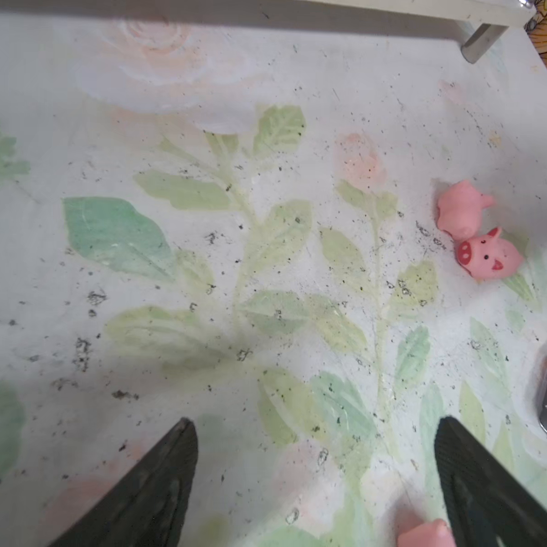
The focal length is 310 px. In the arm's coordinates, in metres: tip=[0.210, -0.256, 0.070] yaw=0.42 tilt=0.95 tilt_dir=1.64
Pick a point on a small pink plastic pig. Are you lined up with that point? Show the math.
Small pink plastic pig: pixel (489, 257)
Spot straight below the gripper: (261, 428)
Gap right in the picture ~ 0.158 m
Gap up in the picture ~ 0.101 m
Picture right, in the arm's axes = (cos(yaw), sin(yaw)) = (cos(0.42), sin(0.42)) = (0.913, 0.408)
Picture up, in the arm's axes = (-sin(yaw), cos(yaw)) = (-0.408, 0.913)
Move = gap right * picture right + gap up * picture up = 0.158 * (0.913, 0.408) + 0.101 * (-0.408, 0.913) = (0.103, 0.157) m
Target = tip + move = (0.210, -0.256) + (0.103, 0.157) = (0.313, -0.099) m
Length of the move = sqrt(0.103**2 + 0.157**2) = 0.188 m
Lined up (within 0.02 m)? 0.188 >= 0.02, so no
